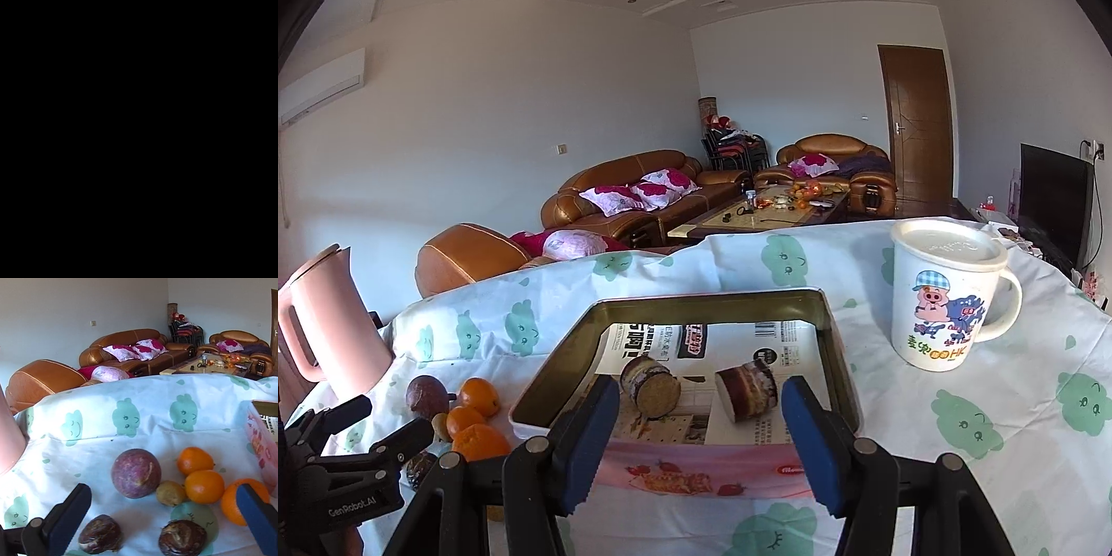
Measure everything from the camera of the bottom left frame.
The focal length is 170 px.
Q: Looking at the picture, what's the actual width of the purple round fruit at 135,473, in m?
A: 0.049 metres
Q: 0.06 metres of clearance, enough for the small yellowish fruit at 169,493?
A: Yes
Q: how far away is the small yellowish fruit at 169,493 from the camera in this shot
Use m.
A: 0.157 metres
